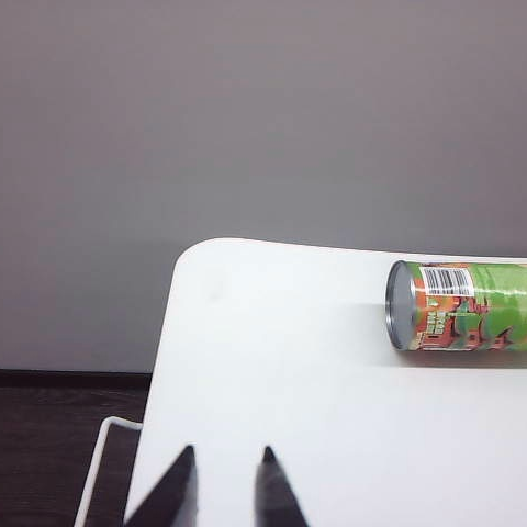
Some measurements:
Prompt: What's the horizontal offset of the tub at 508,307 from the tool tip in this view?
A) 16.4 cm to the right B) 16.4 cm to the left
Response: A

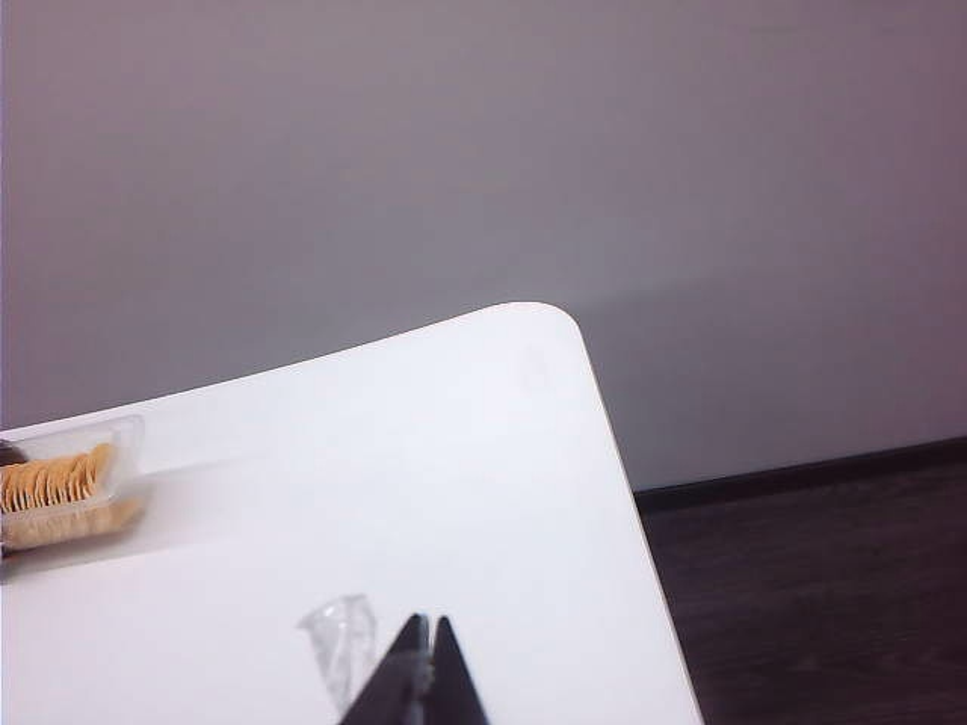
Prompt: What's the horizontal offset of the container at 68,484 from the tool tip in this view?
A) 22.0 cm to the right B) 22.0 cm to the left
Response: B

